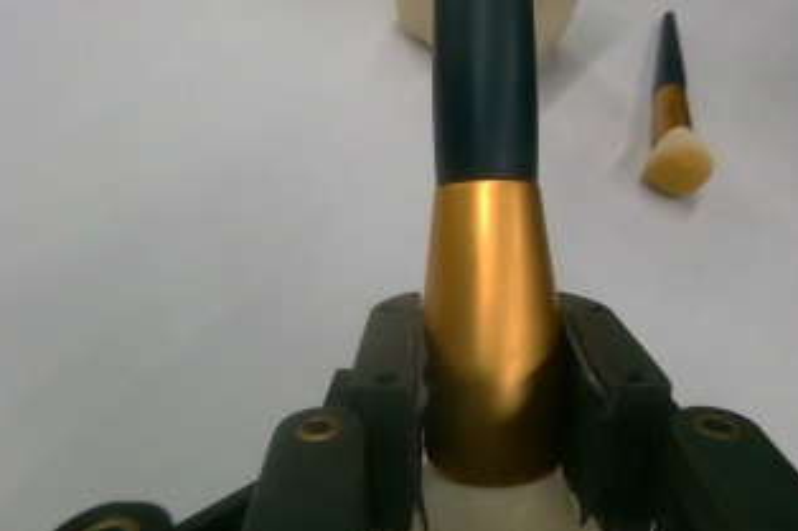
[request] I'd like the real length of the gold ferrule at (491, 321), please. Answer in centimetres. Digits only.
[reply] 4.1
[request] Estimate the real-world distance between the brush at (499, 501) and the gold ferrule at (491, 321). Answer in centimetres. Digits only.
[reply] 2.5
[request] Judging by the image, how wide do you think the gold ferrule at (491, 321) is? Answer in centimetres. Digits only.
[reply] 1.8
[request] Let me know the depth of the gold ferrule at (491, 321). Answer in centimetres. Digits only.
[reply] 7.2
